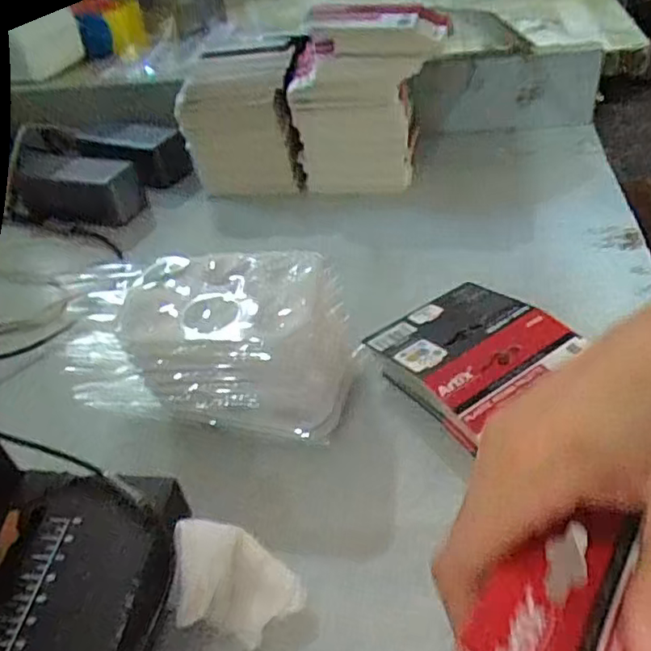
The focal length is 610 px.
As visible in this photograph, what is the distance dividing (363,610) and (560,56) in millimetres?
604

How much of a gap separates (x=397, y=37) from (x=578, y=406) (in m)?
0.473

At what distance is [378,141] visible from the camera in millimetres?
589

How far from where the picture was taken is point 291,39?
600 millimetres

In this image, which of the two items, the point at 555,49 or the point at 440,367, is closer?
the point at 440,367

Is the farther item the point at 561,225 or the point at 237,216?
the point at 237,216

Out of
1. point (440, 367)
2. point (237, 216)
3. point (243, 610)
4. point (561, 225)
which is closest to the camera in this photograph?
point (243, 610)

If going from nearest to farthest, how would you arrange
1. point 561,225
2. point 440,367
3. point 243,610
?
point 243,610, point 440,367, point 561,225

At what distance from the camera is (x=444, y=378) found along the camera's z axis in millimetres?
368

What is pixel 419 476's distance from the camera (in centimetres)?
36.4

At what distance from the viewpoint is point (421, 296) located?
1.665 ft

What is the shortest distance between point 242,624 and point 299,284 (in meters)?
0.193

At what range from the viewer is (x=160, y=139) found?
2.196ft

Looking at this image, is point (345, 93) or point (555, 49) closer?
point (345, 93)

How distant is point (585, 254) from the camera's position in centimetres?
50.7

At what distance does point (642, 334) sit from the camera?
191mm

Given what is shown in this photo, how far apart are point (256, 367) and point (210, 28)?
715 millimetres

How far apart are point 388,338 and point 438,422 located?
2.55 inches

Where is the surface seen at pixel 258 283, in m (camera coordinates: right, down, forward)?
(-0.042, -0.026, 0.379)

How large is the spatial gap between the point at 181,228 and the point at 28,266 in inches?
5.78

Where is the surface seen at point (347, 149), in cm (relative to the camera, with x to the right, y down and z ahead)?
(2.2, -17.3, 60.1)

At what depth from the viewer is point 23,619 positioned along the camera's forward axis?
27.4 cm

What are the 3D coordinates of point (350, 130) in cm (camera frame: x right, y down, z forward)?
(2.4, -18.9, 58.8)
